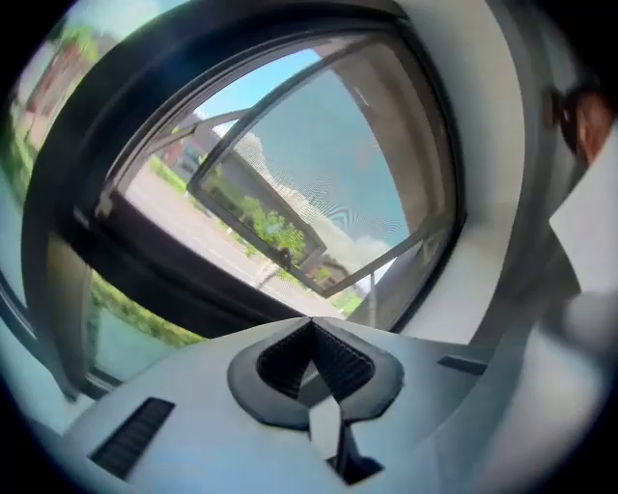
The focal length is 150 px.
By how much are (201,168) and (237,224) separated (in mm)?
213

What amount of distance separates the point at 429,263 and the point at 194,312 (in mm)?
777

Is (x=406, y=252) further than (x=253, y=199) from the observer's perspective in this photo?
Yes

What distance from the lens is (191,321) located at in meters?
0.161

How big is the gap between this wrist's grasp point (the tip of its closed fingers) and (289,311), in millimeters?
178

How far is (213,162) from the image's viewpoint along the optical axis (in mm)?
344

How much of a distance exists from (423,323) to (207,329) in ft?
2.268

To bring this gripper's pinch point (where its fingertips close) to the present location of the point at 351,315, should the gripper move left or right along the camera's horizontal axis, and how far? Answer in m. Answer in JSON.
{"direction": "right", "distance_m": 0.198}

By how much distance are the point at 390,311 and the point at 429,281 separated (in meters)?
0.213

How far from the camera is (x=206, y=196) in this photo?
1.312ft

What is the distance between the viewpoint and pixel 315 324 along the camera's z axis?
97 millimetres

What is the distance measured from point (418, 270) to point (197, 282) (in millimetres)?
744

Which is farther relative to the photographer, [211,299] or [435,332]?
[435,332]

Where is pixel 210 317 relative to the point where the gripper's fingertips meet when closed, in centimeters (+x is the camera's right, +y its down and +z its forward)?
(-14.9, 4.7, 6.4)

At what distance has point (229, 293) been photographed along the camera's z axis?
185 mm

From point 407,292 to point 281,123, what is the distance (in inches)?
29.47

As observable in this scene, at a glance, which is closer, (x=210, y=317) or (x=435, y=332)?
(x=210, y=317)

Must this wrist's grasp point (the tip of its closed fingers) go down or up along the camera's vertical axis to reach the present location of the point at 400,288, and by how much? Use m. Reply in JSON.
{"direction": "down", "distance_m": 0.125}

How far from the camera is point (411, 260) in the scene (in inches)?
24.29

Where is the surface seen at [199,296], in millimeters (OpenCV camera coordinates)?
(-144, 64, 159)

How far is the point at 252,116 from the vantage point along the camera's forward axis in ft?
0.931

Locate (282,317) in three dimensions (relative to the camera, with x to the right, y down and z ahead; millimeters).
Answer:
(-50, 129, 250)

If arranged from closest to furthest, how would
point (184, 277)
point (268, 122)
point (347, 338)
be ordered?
point (347, 338), point (184, 277), point (268, 122)

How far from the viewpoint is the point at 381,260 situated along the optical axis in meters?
0.695

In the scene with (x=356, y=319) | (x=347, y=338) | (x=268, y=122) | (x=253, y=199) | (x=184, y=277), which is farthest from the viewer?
(x=356, y=319)

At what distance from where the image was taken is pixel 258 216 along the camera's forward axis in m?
0.484

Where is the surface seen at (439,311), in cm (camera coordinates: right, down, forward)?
(51.7, 25.3, 43.8)
